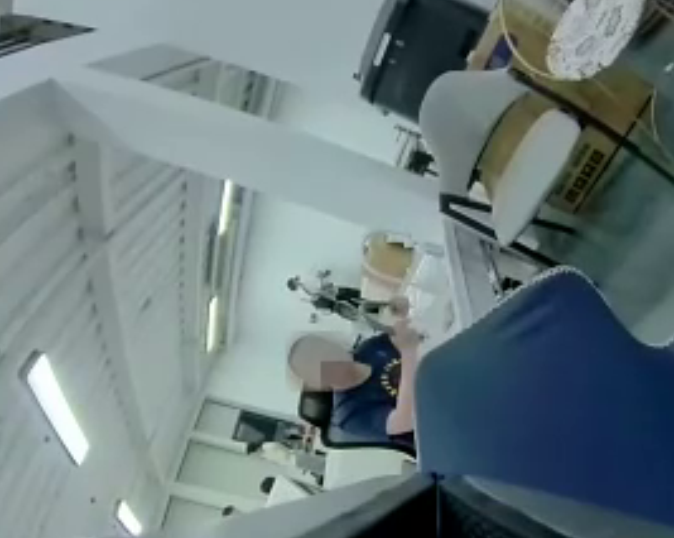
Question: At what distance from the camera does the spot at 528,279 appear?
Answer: About 167.7 cm from the camera.

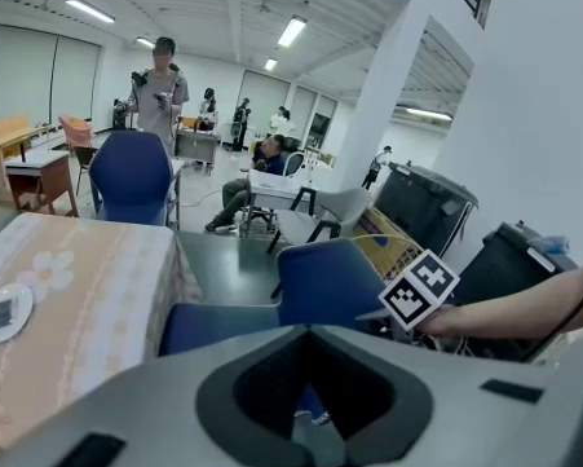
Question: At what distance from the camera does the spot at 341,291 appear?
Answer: About 40.4 cm from the camera.

